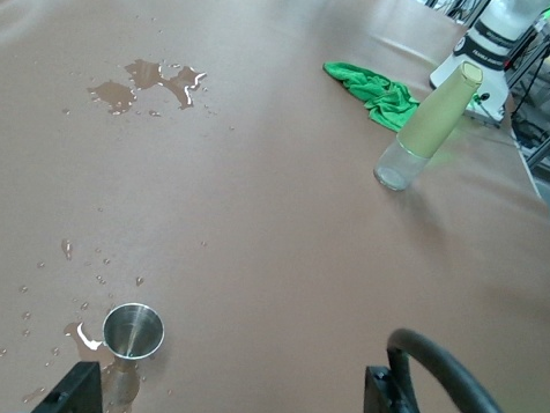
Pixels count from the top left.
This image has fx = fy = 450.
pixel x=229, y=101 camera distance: 0.82 meters
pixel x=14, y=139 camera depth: 0.57 meters
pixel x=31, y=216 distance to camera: 0.51 meters
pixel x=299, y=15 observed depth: 1.20 meters
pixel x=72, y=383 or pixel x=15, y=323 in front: pixel x=72, y=383
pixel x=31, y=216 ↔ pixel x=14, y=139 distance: 0.13 meters
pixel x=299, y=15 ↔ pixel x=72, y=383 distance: 1.22 meters
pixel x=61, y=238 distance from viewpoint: 0.51 meters
